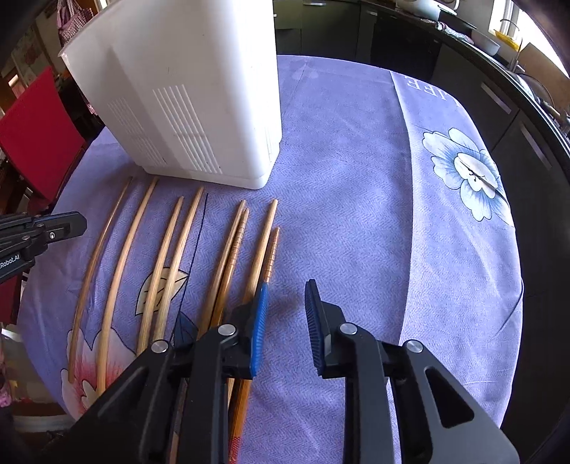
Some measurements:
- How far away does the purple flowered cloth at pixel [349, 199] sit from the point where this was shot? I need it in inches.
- 6.1 inches from the camera.
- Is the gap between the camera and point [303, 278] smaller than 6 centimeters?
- nope
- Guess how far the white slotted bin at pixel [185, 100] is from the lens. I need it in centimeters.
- About 8.9 centimeters from the camera.
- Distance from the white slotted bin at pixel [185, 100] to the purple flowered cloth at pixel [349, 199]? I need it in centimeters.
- It's about 12.7 centimeters.
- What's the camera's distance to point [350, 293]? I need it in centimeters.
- The camera is 13.0 centimeters from point [350, 293].
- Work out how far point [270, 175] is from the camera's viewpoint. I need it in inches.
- Around 6.7 inches.
